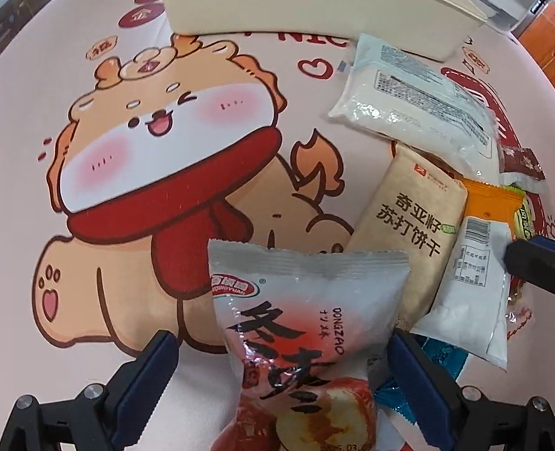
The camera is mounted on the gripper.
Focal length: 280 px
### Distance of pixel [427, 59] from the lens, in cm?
23.8 centimeters.

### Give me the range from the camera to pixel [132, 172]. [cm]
15.6 centimeters.

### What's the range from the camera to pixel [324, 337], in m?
0.092 meters.

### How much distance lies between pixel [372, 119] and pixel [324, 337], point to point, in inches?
5.4 inches.

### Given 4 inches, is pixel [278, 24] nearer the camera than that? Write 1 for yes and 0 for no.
0

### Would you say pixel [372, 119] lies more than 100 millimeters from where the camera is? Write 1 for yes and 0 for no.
1

